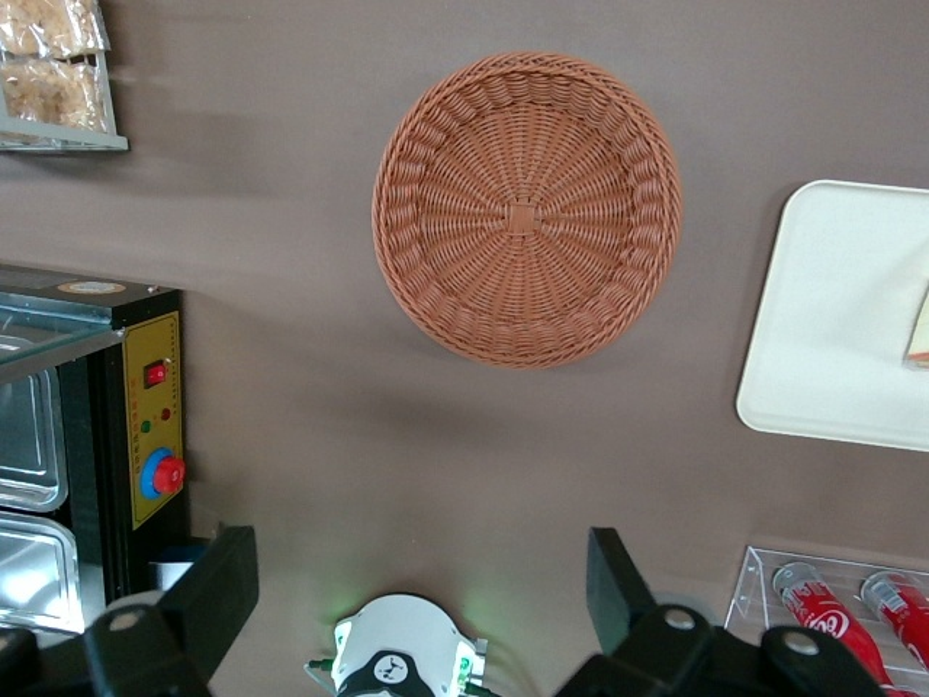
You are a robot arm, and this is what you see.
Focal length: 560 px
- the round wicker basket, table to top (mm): 59
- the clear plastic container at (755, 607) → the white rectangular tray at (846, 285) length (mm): 394
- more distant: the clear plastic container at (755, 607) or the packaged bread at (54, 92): clear plastic container
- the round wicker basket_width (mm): 288
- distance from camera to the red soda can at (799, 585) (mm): 629
